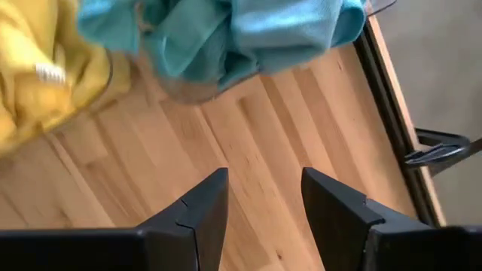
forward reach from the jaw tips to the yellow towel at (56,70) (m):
0.11
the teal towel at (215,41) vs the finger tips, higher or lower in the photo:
higher
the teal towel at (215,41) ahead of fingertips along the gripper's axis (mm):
131
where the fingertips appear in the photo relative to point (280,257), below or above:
above
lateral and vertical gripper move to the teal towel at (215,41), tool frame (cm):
left by 4 and up by 6
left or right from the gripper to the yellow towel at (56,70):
left
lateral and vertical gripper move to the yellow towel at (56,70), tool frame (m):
left by 0.17 and up by 0.04
